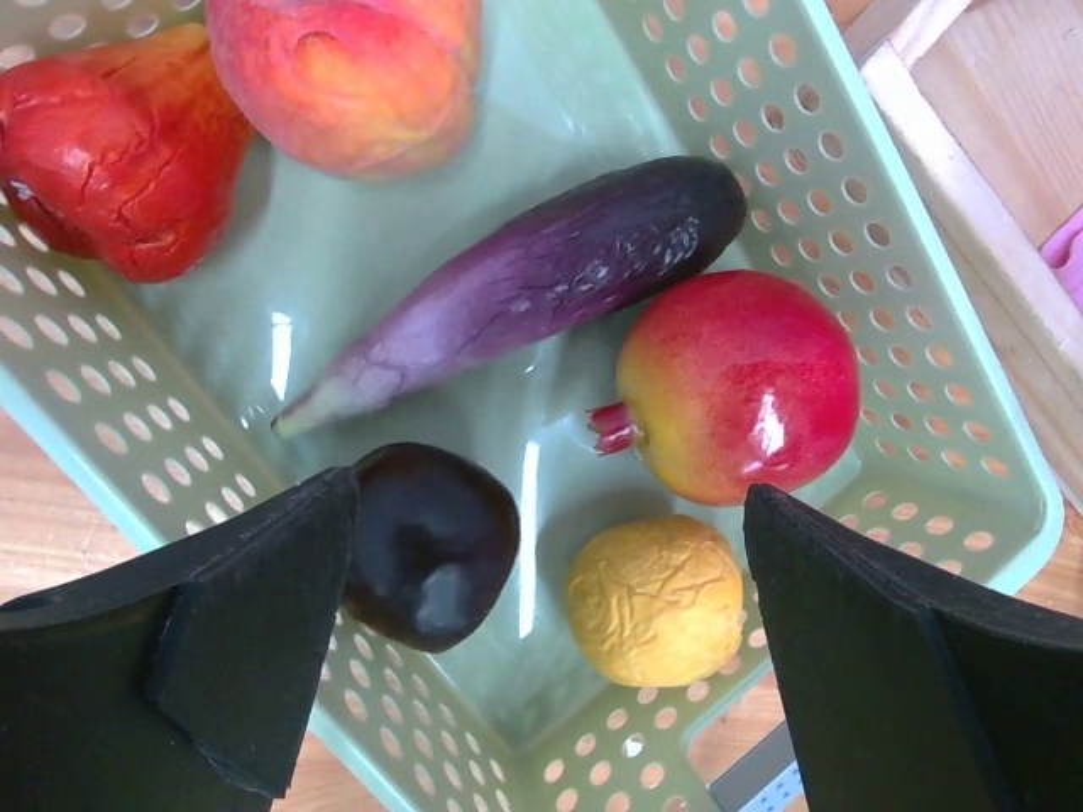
(1) Sorting detections by x ascending, would the glossy red fruit at (x=738, y=384) come before or after an object sitting exactly at the image centre? Answer in JSON.
Solution: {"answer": "after"}
(2) If this photo were mirrored left to right, would the part of the pale green basket at (x=148, y=388) end up on the right half? Answer in JSON.
Solution: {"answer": "yes"}
(3) Sorting the glossy red fruit at (x=738, y=384) and the eggplant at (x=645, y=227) by pixel row counted from the top, smallest first, which ends up first in the list: the eggplant or the glossy red fruit at (x=738, y=384)? Answer in JSON.
Solution: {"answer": "the eggplant"}
